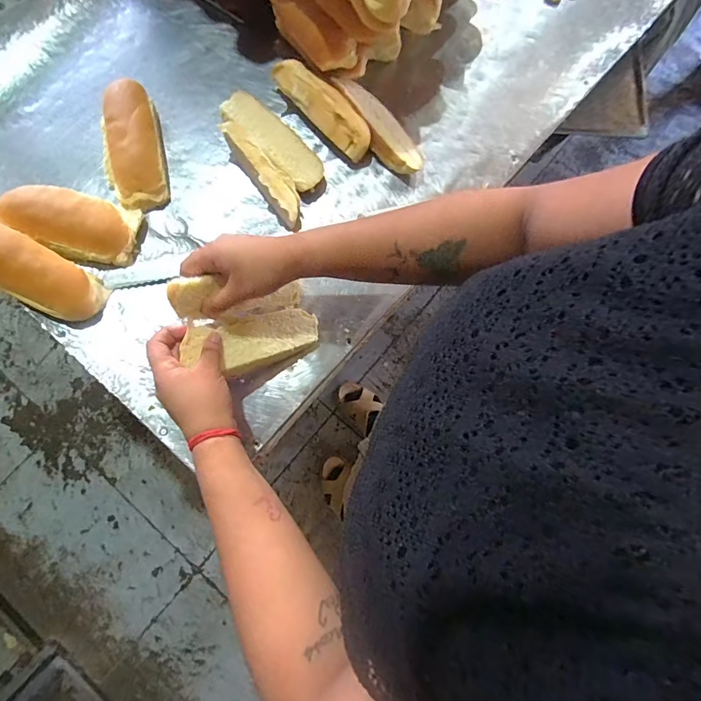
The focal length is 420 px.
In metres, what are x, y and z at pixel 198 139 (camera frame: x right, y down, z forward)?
(-0.190, -0.260, 0.491)

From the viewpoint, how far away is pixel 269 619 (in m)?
0.263

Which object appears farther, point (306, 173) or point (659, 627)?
point (306, 173)

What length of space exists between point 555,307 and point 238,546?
0.816 ft

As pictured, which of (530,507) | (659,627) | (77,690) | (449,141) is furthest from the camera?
(77,690)

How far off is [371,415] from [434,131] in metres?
0.832

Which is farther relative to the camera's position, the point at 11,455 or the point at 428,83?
the point at 11,455

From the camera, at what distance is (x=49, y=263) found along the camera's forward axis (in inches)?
15.41

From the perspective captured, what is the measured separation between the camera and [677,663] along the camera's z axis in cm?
12.5

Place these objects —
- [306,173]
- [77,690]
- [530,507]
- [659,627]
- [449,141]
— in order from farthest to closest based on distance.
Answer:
1. [77,690]
2. [449,141]
3. [306,173]
4. [530,507]
5. [659,627]

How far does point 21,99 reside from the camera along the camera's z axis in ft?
1.547

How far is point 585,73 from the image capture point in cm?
59.0

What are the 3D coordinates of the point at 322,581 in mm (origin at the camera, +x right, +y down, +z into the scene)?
(-22, 160, 291)

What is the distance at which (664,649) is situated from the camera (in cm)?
12.8

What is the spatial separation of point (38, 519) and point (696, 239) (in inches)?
58.18

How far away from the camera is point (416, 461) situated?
21.5 centimetres

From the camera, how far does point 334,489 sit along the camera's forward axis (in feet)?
3.974

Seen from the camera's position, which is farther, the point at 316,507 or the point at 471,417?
the point at 316,507

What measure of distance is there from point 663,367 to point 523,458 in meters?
0.059

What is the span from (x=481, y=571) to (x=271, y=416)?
0.308 meters

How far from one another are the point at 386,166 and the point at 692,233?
387 mm

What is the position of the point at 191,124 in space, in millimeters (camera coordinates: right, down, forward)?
(-201, -282, 496)

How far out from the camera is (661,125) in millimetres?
1661
